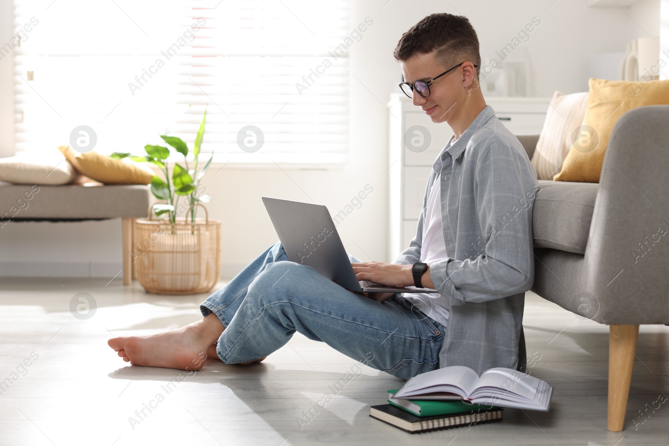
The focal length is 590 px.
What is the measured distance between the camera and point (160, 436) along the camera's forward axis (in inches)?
43.8

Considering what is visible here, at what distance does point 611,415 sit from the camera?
44.8 inches

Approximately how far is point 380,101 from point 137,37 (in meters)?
1.46

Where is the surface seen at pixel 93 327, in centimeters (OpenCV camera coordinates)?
(-83, 36, 204)

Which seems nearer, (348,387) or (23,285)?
(348,387)

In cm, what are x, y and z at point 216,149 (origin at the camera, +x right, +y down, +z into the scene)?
(-69, -43, 347)

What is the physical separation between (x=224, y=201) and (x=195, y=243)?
633 mm

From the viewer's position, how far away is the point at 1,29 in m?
3.43

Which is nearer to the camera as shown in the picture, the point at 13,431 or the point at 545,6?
the point at 13,431

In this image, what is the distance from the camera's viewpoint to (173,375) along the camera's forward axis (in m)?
1.48

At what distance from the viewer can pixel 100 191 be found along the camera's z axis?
2.95 m

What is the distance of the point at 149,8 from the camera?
3.40 metres

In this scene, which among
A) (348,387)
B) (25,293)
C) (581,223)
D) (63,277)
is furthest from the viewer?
(63,277)

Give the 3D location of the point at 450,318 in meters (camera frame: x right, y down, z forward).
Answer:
(0.25, 0.20, 1.26)

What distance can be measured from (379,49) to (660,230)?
2.65m

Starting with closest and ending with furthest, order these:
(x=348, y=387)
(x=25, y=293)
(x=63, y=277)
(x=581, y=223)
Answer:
(x=581, y=223)
(x=348, y=387)
(x=25, y=293)
(x=63, y=277)

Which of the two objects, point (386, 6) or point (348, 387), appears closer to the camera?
point (348, 387)

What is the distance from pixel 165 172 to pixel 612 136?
2.38 m

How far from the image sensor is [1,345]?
70.3 inches

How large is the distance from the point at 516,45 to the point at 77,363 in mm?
2915

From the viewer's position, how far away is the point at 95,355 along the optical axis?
1.68 meters

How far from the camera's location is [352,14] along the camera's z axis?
3.46 m

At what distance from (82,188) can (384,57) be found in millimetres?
1822
